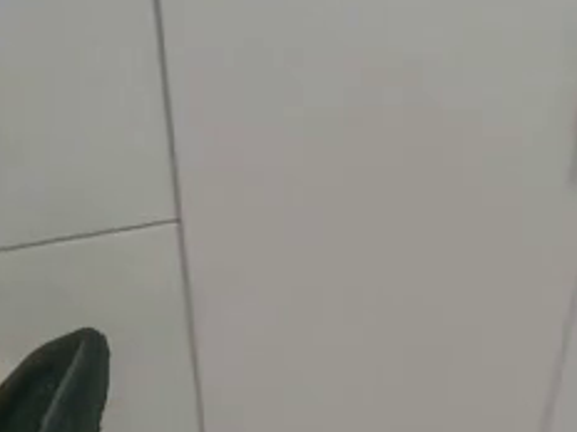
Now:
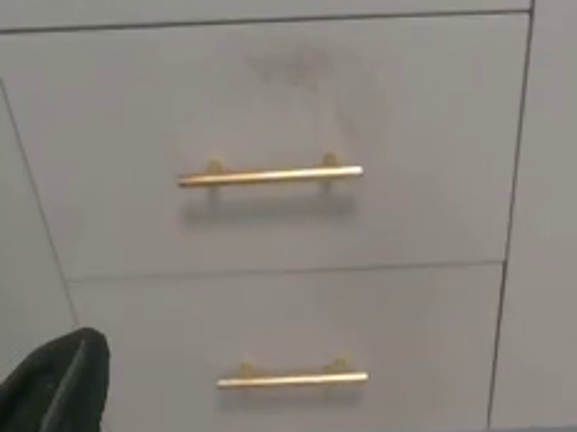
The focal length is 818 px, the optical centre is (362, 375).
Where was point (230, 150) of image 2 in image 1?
out of view
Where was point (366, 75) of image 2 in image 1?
[21, 301]
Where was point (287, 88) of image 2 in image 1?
out of view
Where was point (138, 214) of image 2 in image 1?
out of view
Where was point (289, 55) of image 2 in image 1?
out of view
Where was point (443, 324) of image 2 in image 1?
out of view
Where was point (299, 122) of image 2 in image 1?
out of view
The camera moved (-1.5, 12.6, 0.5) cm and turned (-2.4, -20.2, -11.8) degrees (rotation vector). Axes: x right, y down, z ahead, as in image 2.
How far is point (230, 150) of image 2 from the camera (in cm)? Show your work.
Match in image 1: out of view, so can't triangulate
Estimated depth ≈ 66.6 cm
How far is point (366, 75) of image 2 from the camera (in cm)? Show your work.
Match in image 1: (21, 301)
Lens distortion: small
With the camera's turn undone = (21, 301) rotated by (2.4, 20.2, 11.8) degrees = (348, 238)
Parallax in y = 238 - 75 = 163 px
Pixels from centre = 238 - 375 = -137 px
Depth = (focal length × move down - pixels from centre × move ahead) / parallax = (818 × 12.6 - (-137) × 0.5) / 163 = (10306.8 - (-68.5)) / 163 = 10375.3 / 163 = 63.7 cm
